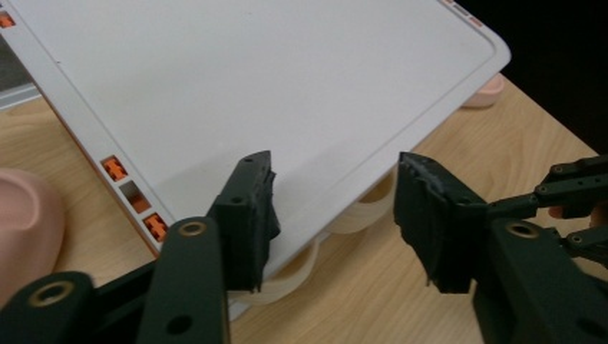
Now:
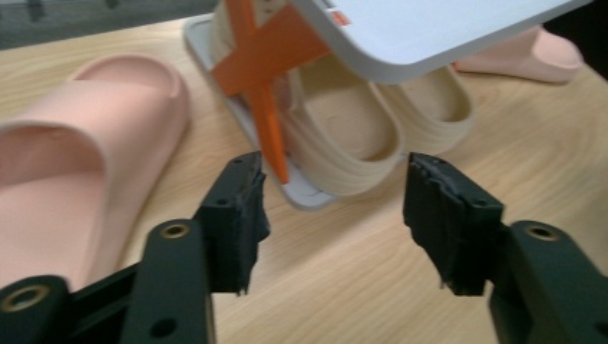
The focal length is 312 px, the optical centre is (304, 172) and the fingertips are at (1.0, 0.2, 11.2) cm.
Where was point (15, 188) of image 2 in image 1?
out of view
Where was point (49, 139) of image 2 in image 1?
out of view
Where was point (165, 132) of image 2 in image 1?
[31, 262]
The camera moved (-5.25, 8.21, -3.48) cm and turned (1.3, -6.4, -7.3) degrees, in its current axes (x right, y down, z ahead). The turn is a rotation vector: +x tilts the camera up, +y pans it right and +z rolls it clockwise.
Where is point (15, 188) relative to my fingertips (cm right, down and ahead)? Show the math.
Same point in image 1: out of view, so can't triangulate
Depth ≈ 21.5 cm
Right of the camera ≈ -20.1 cm
Down from the camera ≈ 1.1 cm
From the fingertips = (right, down, depth) - fingertips = (-20.1, 1.1, 21.5) - (1.0, 0.2, 11.2) = (-21.1, 0.9, 10.3) cm
If I closed now, would that point be between the fingertips? no
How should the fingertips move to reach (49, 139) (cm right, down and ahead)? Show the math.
Same point in image 1: out of view, so can't triangulate
Depth ≈ 24.1 cm
Right of the camera ≈ -19.9 cm
Down from the camera ≈ -2.5 cm
From the fingertips = (right, down, depth) - fingertips = (-19.9, -2.5, 24.1) - (1.0, 0.2, 11.2) = (-20.9, -2.7, 12.9) cm
If I closed now, would that point be between the fingertips? no
